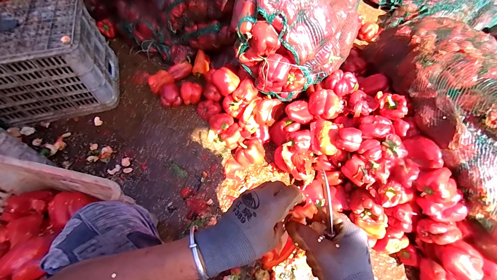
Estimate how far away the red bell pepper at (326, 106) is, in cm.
73.4
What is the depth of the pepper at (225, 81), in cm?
86.7
